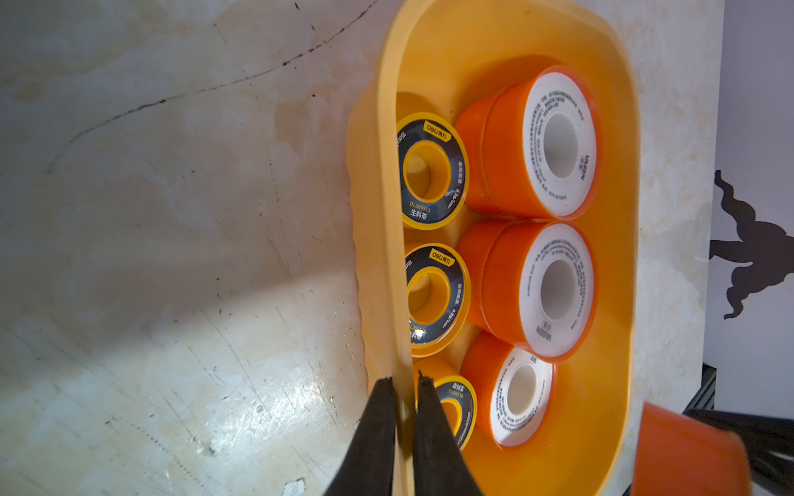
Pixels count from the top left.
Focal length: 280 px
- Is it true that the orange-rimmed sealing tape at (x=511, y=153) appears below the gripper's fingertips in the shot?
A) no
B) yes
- A) no
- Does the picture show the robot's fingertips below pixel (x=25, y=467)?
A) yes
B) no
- B) no
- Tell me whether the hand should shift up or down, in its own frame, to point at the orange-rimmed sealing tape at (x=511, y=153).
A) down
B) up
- B) up
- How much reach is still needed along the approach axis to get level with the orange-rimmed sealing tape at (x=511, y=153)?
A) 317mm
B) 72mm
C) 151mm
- B) 72mm
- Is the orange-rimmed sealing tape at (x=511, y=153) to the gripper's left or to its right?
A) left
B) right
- B) right
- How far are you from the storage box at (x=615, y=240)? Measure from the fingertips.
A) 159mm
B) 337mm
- A) 159mm
